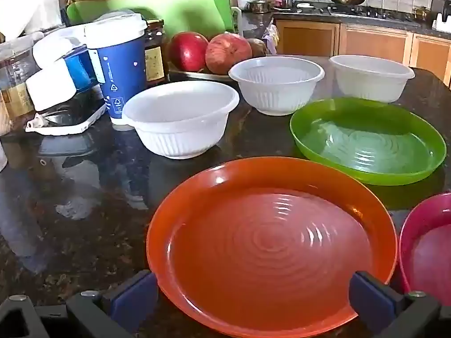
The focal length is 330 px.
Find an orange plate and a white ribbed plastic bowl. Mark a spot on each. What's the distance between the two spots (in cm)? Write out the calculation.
Orange plate: pixel (256, 248), depth: about 25.3 cm
White ribbed plastic bowl: pixel (276, 85), depth: about 39.1 cm
Offset across the image: about 17.8 cm
Depth offset = 39.1 - 25.3 = 13.8 cm
Straight-line distance = sqrt(offset across the image^2 + depth offset^2) = sqrt(17.8^2 + 13.8^2) = 22.5 cm
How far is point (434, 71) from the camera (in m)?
2.38
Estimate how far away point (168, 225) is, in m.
0.26
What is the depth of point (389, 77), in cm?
40.9
